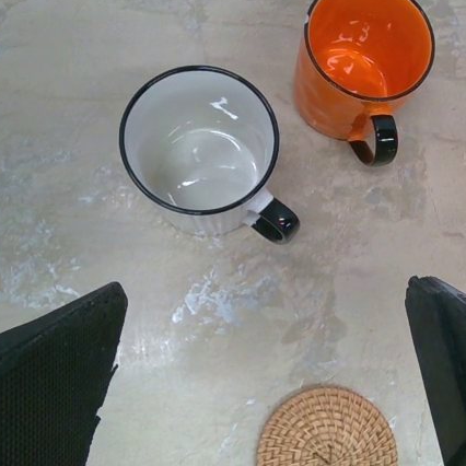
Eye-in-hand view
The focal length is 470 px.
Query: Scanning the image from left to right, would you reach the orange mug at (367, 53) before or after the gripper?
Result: after
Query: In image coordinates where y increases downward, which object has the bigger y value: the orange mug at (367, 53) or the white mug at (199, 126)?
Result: the white mug
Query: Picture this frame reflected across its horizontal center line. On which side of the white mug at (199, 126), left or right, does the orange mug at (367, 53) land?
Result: right
